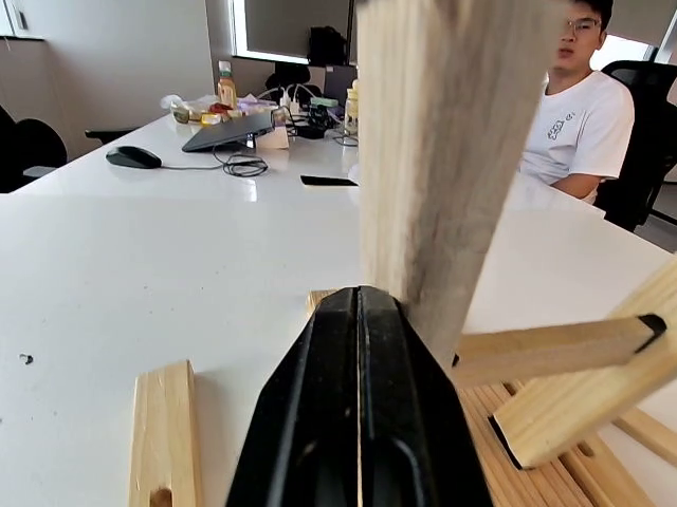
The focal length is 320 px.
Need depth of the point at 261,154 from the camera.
approx. 85.8 centimeters

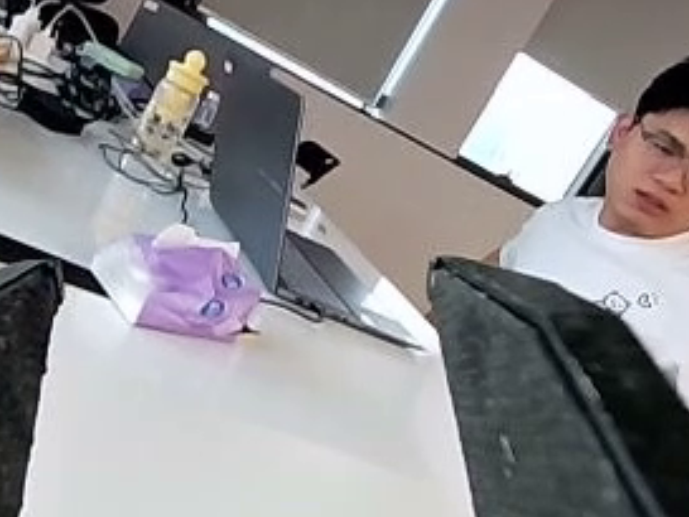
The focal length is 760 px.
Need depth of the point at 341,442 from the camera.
approx. 63.2 centimeters

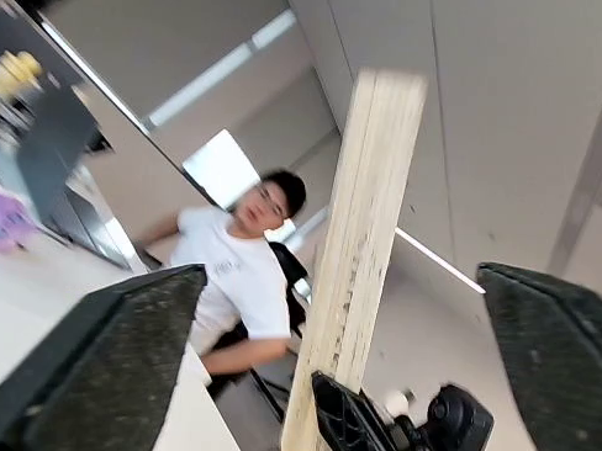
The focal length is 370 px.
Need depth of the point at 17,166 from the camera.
approx. 91.0 centimeters

